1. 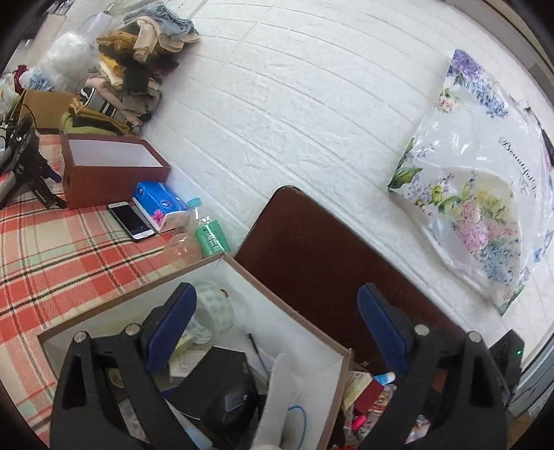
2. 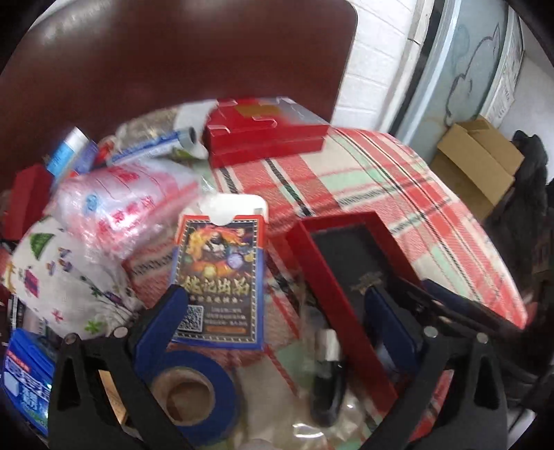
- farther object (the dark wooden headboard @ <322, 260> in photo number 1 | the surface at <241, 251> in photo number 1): The surface at <241, 251> in photo number 1
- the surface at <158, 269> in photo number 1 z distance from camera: 359 mm
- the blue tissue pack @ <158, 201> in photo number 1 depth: 432 mm
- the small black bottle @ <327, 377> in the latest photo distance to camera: 98 mm
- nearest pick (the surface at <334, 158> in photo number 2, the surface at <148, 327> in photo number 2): The surface at <148, 327> in photo number 2
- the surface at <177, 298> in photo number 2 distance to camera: 92 mm
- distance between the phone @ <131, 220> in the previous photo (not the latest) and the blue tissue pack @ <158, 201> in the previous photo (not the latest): 80 mm
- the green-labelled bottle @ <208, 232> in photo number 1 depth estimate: 424 mm
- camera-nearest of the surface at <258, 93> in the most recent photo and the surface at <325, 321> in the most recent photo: The surface at <325, 321> in the most recent photo
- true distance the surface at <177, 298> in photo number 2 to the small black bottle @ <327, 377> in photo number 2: 95 mm
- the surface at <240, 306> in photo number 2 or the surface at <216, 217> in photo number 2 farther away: The surface at <216, 217> in photo number 2
